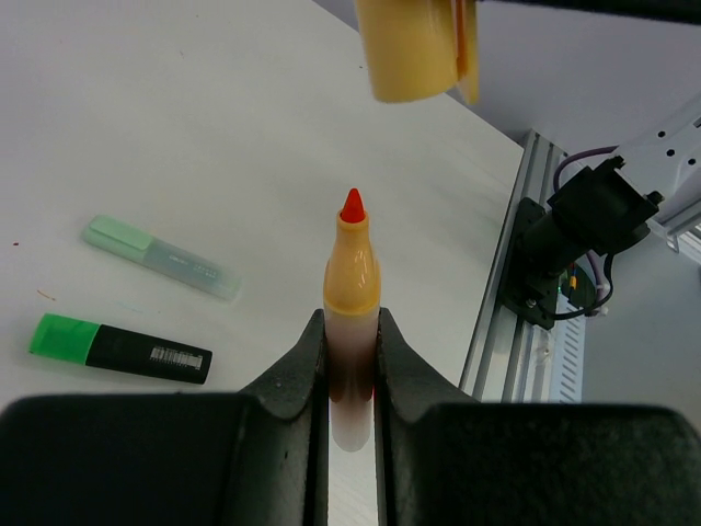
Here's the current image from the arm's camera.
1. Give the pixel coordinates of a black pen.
(122,349)
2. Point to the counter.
(165,110)
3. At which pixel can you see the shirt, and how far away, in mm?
Not in frame
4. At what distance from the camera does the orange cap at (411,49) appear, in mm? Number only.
64
